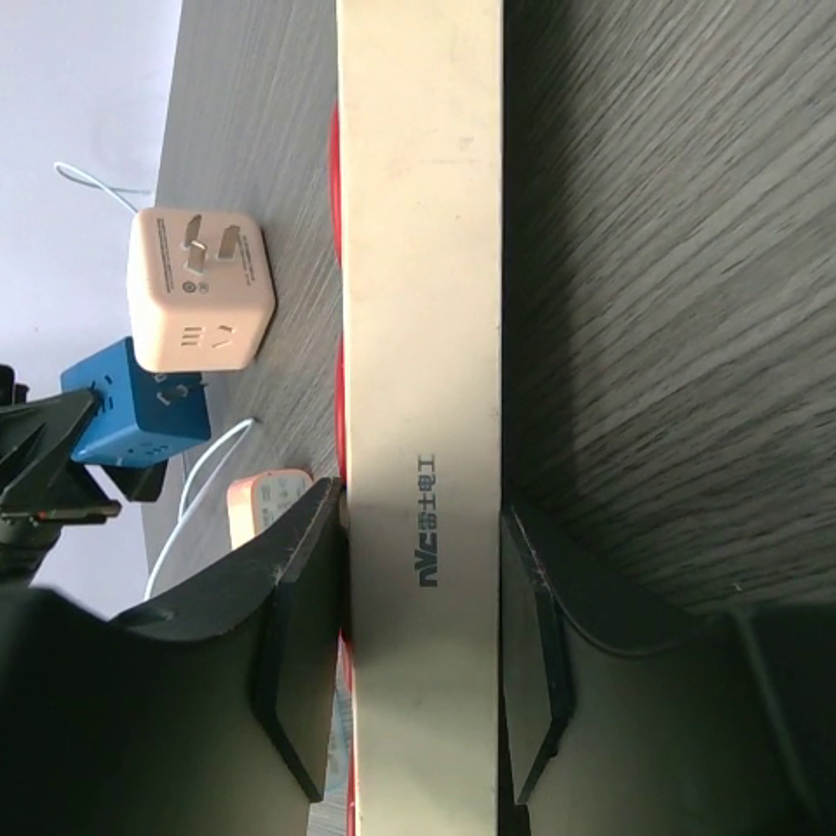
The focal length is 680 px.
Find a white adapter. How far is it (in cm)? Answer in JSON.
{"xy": [197, 269], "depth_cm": 29.7}
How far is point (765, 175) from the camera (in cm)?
9.9
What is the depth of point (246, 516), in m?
0.276
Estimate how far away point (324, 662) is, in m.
0.111
